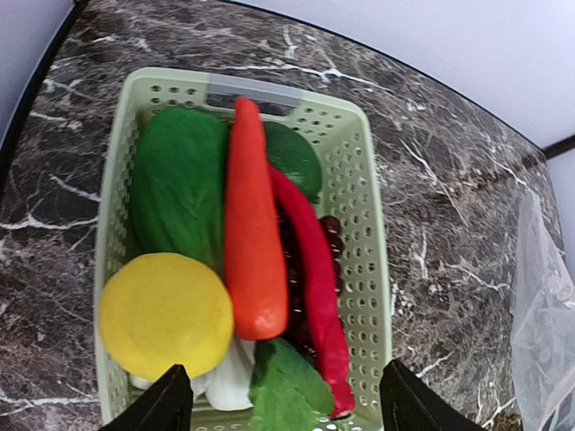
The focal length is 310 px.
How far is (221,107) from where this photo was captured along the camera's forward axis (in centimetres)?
24.8

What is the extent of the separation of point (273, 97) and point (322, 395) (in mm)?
226

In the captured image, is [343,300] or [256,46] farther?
[256,46]

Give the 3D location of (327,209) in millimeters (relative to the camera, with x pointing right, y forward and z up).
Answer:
(48, 305, 7)

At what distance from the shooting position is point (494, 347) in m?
0.380

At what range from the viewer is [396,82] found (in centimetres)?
43.6

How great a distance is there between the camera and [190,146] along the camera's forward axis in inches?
8.26

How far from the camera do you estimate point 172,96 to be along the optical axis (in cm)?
22.8

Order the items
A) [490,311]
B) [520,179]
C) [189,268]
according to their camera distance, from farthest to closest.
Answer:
[520,179] > [490,311] > [189,268]

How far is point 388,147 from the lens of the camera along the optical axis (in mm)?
386

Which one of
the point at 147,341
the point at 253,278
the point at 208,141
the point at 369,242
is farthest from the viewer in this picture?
the point at 369,242

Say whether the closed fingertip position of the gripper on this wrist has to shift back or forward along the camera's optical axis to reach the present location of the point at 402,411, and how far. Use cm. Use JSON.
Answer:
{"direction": "back", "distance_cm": 2.0}

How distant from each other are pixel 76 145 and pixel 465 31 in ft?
1.936

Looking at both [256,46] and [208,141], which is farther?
[256,46]

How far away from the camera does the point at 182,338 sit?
0.136 metres

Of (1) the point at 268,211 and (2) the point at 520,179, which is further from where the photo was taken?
(2) the point at 520,179

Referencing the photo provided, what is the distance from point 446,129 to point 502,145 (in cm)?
21.9

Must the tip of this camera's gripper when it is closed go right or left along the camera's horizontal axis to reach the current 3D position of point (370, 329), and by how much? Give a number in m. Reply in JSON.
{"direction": "right", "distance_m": 0.072}

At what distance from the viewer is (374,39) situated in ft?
1.461

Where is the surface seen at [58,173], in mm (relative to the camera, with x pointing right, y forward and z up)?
(-207, 235, 40)

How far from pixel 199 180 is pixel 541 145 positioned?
0.960 m

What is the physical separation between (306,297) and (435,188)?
0.298 m

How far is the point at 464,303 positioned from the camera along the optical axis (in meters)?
0.371

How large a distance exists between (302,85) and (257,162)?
20.5 centimetres

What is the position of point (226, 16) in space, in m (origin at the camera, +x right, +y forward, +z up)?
(-0.072, 0.353, 0.271)

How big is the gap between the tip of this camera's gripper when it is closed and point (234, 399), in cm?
13.3

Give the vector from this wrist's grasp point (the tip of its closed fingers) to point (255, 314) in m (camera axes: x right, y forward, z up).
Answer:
(-0.017, 0.086, -0.005)
